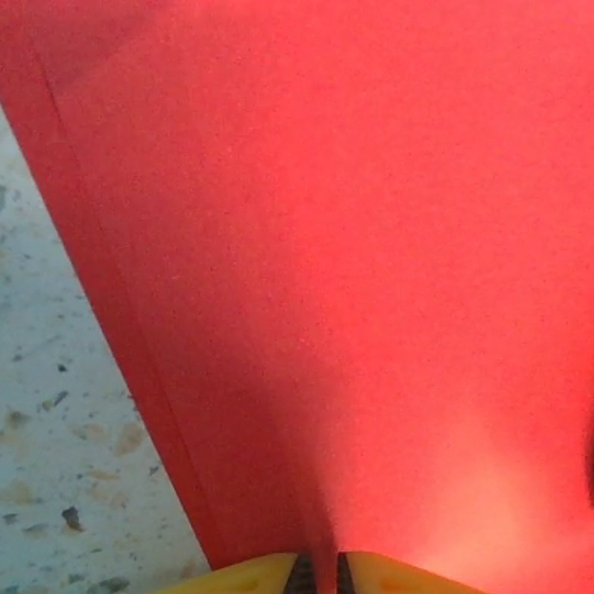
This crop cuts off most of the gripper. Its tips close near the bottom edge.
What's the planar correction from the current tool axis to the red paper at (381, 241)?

Right: 0.009 m, up: 0.050 m.

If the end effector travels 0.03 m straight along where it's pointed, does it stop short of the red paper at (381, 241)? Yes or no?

No.

